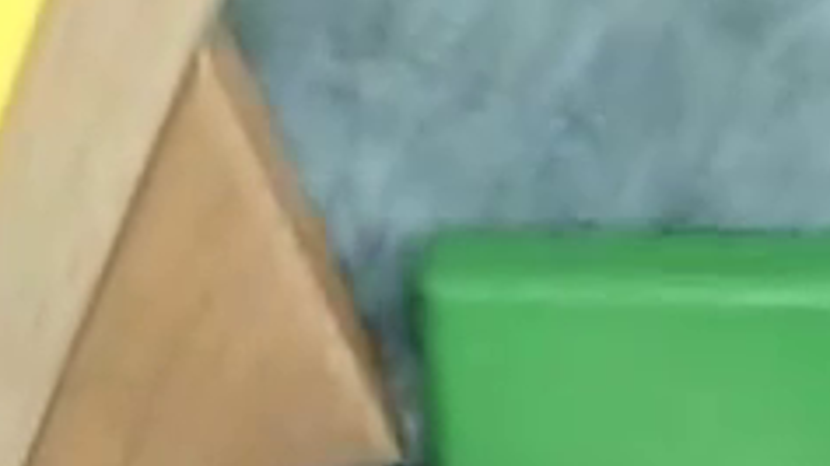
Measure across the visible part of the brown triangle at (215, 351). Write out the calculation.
Real size ≈ 2.3 cm
Edge pixels: (95, 302), (396, 426)
Apparent size = √((396 - 95)² + (426 - 302)²) = 326 px
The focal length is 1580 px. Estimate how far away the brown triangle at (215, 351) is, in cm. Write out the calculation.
Distance = focal length · real size / apparent size = 1580 · 2.3 / 326 = 11.1 cm
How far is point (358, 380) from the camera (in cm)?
11.1
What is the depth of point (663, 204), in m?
0.11
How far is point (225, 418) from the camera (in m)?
0.11
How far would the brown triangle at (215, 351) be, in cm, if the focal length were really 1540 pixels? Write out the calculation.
Distance = focal length · real size / apparent size = 1540 · 2.3 / 326 = 10.9 cm
